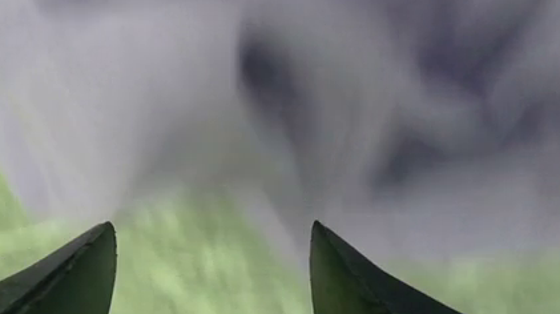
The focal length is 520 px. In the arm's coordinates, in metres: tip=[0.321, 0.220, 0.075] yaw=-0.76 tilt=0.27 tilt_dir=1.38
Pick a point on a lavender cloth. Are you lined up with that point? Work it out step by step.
Lavender cloth: at (440, 7)
Where the gripper would land: (239, 122)
Error right in the image ≈ 0.062 m
Error up in the image ≈ 0.048 m
Image right, in the arm's axes = (cos(yaw), sin(yaw)) = (cos(-0.76), sin(-0.76)) = (0.725, -0.689)
Image up, in the arm's axes = (-sin(yaw), cos(yaw)) = (0.689, 0.725)
Move = error right * image right + error up * image up = 0.062 * (0.725, -0.689) + 0.048 * (0.689, 0.725) = (0.078, -0.008) m
New position = tip + move = (0.321, 0.220) + (0.078, -0.008) = (0.399, 0.212) m
Length of the move = sqrt(0.078^2 + (-0.008)^2) = 0.078 m
Lined up (within 0.02 m)? 0.078 >= 0.02, so no
